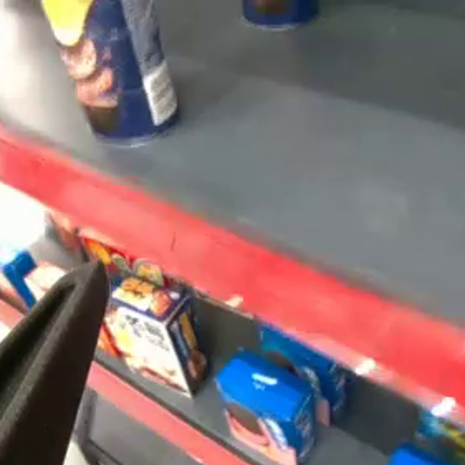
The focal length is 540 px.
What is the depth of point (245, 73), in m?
0.404
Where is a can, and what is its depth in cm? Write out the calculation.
Location: (105, 30)
Edge pixels: (69, 75), (163, 53)
Size in the image = √((163 − 69)² + (75 − 53)²) = 97 px
True size ≈ 5.8 cm
Depth = focal length × true size ÷ size in the image = 540 × 5.8 ÷ 97 = 32.3 cm
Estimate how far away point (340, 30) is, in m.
0.426
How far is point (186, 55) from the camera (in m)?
0.438
